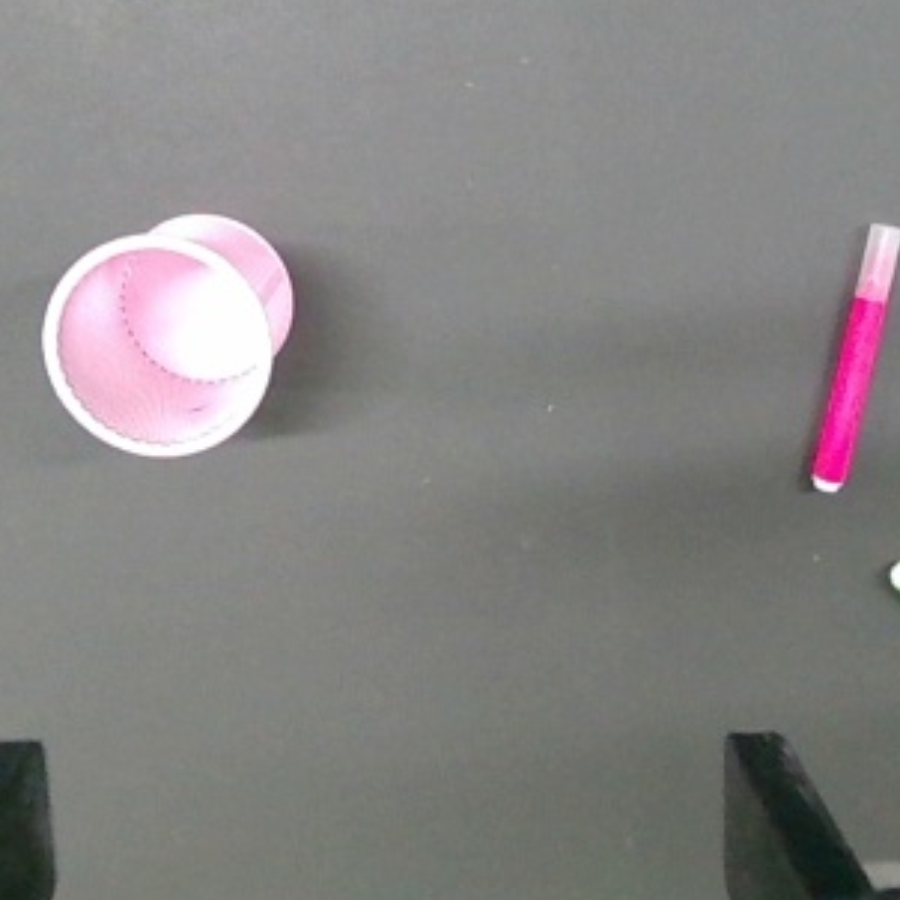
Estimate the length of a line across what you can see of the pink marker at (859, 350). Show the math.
Actual span: about 13.1 cm
Endpoints: (826, 491), (889, 227)
Span in pixels = sqrt((889 - 826)^2 + (491 - 227)^2) = 271 px
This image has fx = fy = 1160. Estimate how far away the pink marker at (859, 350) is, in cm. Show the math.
Depth = focal length * actual span / span in pixels = 1160 * 13.1 / 271 = 56.1 cm
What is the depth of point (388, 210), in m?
0.540
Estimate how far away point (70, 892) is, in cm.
63.3
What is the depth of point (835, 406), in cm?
56.0
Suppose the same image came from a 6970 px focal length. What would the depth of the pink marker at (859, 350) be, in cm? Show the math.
Depth = focal length * actual span / span in pixels = 6970 * 13.1 / 271 = 336.9 cm
